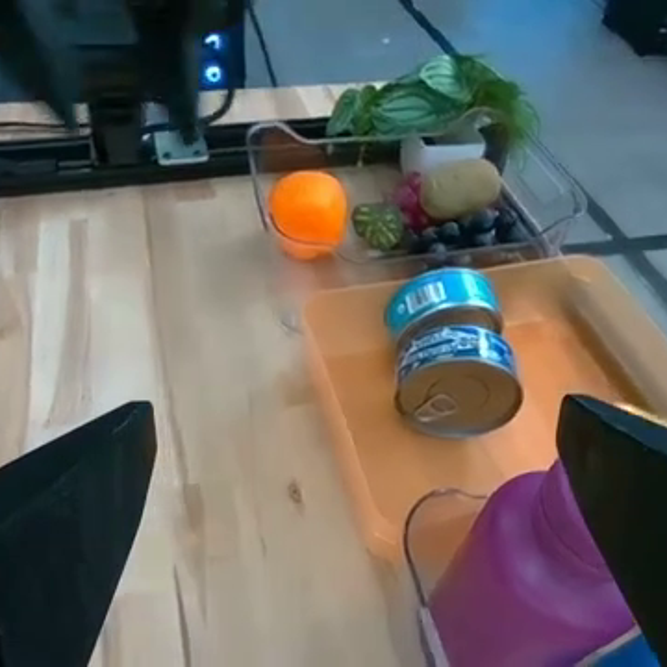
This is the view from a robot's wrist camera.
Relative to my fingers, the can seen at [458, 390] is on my right.
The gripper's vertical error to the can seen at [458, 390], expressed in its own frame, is 12.6 centimeters down.
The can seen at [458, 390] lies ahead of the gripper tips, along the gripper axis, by 27.1 centimeters.
